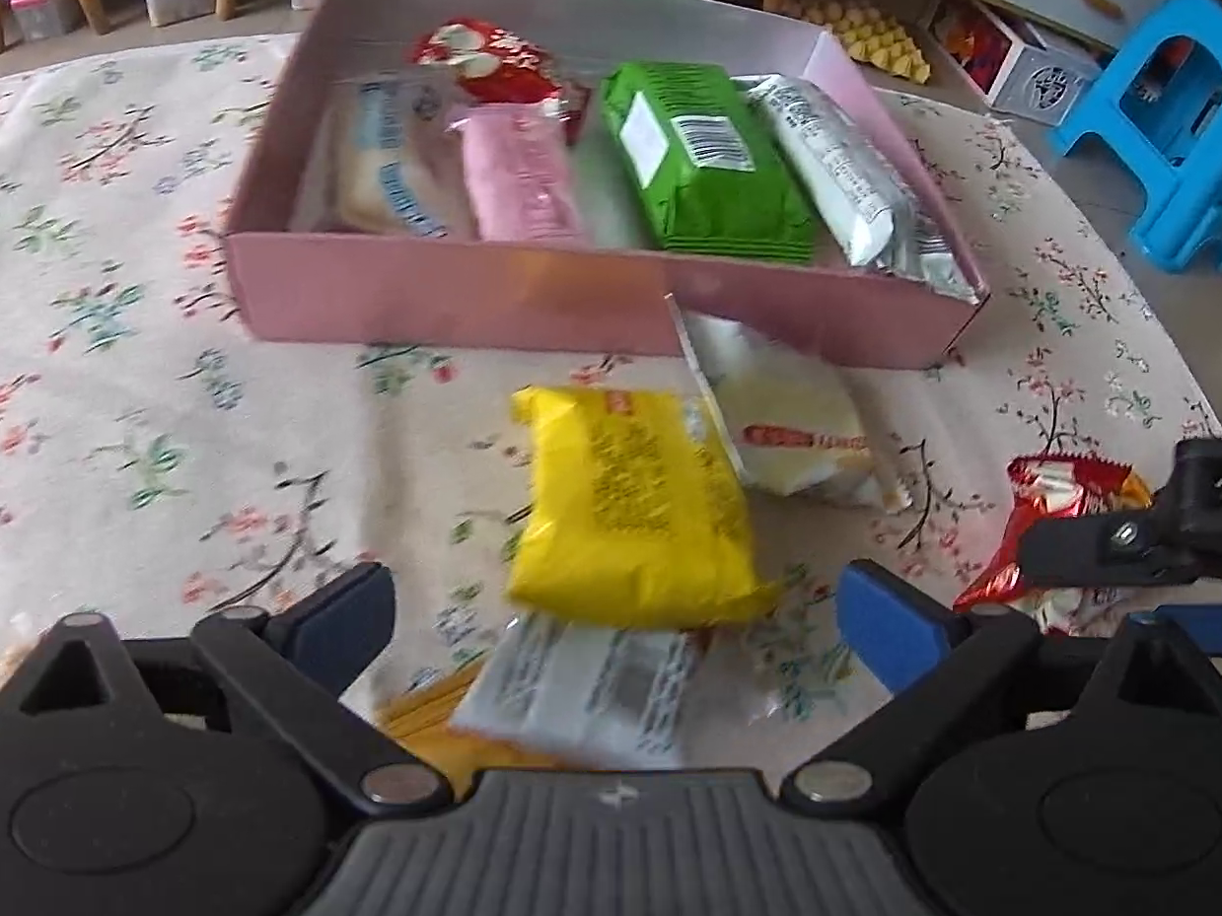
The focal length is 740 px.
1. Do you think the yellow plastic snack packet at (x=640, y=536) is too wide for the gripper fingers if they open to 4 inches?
No.
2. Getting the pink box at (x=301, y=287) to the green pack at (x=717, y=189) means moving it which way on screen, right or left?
Right.
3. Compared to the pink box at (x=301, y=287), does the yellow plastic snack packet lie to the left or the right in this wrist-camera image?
Right.
